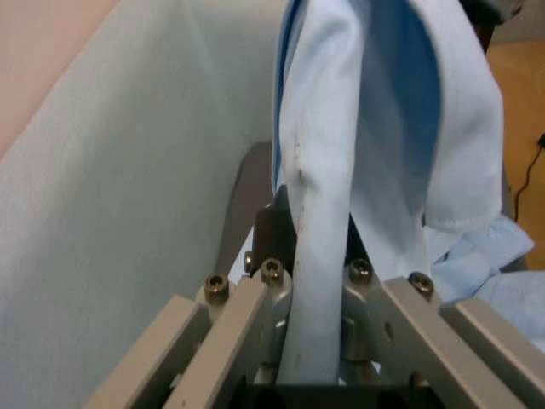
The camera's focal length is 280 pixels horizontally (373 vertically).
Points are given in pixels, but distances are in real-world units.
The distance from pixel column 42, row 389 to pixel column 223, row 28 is twenty-one inches.
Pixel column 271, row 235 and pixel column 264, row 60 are twenty-two inches apart.
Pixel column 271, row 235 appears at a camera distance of five inches.
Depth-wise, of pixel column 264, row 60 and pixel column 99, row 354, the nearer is pixel column 99, row 354.
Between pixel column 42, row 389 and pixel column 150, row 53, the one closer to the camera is pixel column 42, row 389.
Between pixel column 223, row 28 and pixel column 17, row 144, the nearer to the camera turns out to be pixel column 17, row 144.
